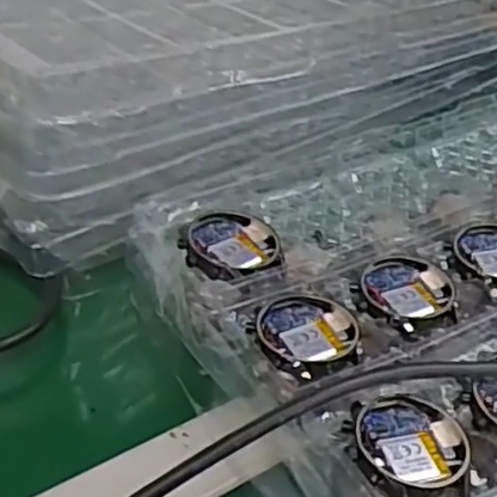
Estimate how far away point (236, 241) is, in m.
0.360
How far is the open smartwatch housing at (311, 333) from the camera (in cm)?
32.9
